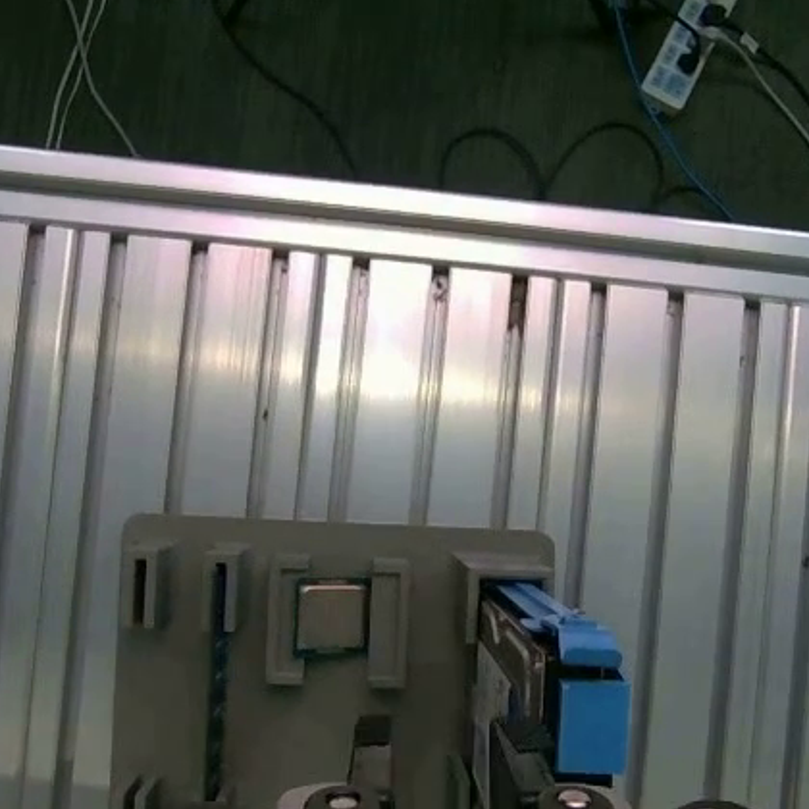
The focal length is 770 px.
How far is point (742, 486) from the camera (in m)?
0.387
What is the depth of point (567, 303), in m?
0.382
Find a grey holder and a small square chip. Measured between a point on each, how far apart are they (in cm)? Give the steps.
Grey holder: at (178, 717), depth ≈ 36.0 cm
Small square chip: at (330, 615), depth ≈ 35.6 cm
Gap in the image plane ≈ 8.8 cm
Depth gap = 36.0 - 35.6 = 0.4 cm
Total distance = √(gap in the image plane² + depth gap²) = √(8.8² + 0.4²) = 8.8 cm
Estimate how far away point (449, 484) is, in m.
0.378
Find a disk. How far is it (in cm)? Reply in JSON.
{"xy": [551, 682], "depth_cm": 22.0}
